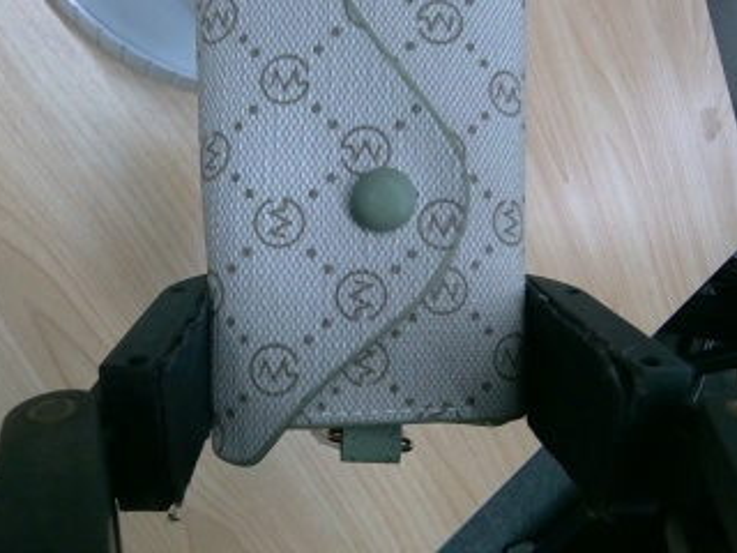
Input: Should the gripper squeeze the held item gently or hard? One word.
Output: Gently
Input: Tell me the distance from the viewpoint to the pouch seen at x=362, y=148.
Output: 3.3 inches
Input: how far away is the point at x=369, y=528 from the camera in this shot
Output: 10.5 inches
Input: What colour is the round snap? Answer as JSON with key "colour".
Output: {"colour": "green"}
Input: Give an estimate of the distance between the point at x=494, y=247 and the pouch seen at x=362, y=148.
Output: 1.1 inches
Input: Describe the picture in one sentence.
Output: A patterned wallet or pouch with a round snap is held between two dark gripper fingers above a light wood-grain surface.
